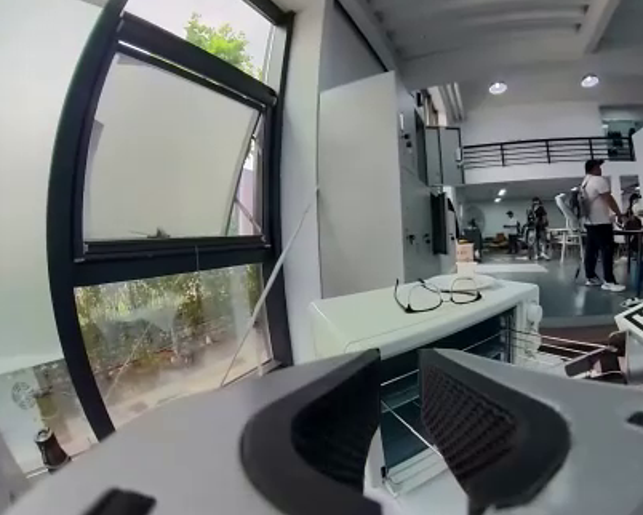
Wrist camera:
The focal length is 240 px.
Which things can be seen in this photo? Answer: A window, a pair of glasses, a white oven-like appliance, tall cabinets, a railing, ceiling lights, several people and black gripper fingers are in view.
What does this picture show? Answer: A gripper's black fingers point toward a white appliance with a pair of glasses on top, beside a tall window in a large open room with people in the background.
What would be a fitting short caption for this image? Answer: Gripper facing glasses on a white appliance
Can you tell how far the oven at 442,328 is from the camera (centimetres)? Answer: Around 30.4 cm
